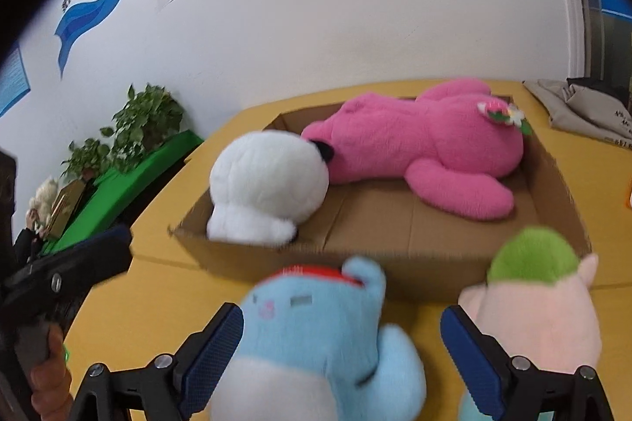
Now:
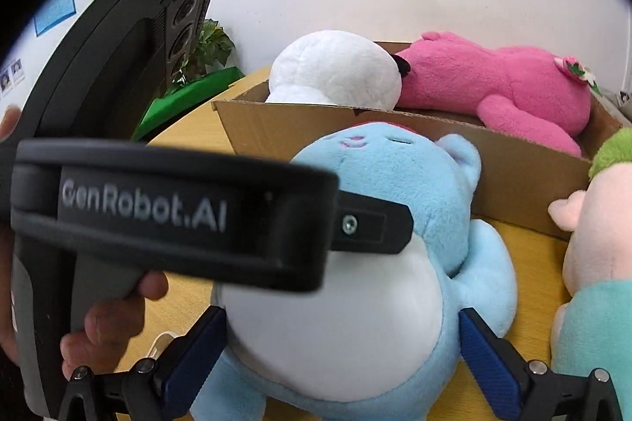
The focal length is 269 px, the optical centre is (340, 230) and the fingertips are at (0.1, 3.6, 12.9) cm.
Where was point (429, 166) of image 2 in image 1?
[324, 318]
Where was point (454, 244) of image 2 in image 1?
[357, 364]
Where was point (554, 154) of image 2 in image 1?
[455, 262]
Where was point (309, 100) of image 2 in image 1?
[244, 225]
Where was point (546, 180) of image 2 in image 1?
[454, 276]
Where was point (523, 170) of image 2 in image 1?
[428, 275]
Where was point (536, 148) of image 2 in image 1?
[436, 262]
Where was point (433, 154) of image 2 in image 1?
[328, 302]
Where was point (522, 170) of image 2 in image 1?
[427, 275]
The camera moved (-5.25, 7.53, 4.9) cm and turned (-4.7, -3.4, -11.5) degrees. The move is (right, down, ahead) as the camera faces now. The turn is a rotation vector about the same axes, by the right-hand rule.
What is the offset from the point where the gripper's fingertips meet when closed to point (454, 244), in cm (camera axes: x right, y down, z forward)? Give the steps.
Match in image 1: (357, 364)
Lens distortion: too large to triangulate
Depth ≈ 12.0 cm
Right of the camera ≈ 5.5 cm
Down from the camera ≈ 0.7 cm
From the fingertips = (right, down, depth) - fingertips = (5.5, 0.7, 12.0) - (0.1, 3.6, 12.9) = (5.4, -2.9, -0.9) cm
Would closing now pinch that exact spot? no
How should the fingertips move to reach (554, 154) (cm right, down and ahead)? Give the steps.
Match in image 1: (455, 262)
Lens distortion: too large to triangulate
Depth ≈ 13.0 cm
Right of the camera ≈ 14.1 cm
Down from the camera ≈ -5.0 cm
From the fingertips = (right, down, depth) - fingertips = (14.1, -5.0, 13.0) - (0.1, 3.6, 12.9) = (14.0, -8.6, 0.1) cm
Would closing now pinch that exact spot? no
